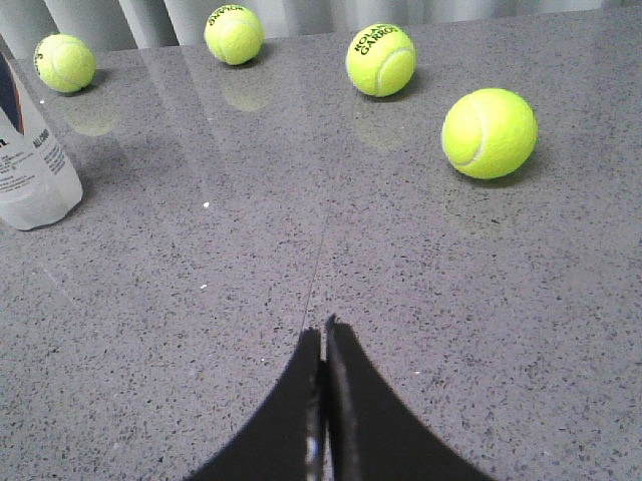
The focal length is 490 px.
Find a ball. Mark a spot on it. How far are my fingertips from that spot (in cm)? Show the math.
Where the fingertips would meet: at (330, 364), depth ~ 11.7 cm
Ball: at (489, 132), depth ~ 34.9 cm
Forward = object depth - fingertip depth = 34.9 - 11.7 = 23.2 cm
Right of the fingertips ~ 11.7 cm
Down from the fingertips ~ -10.0 cm
Total distance = sqrt(forward**2 + right**2 + down**2) = sqrt(23.2**2 + 11.7**2 + (-10.0)**2) = 27.8 cm
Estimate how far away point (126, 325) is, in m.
0.338
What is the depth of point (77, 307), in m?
0.358
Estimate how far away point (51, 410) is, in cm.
29.9
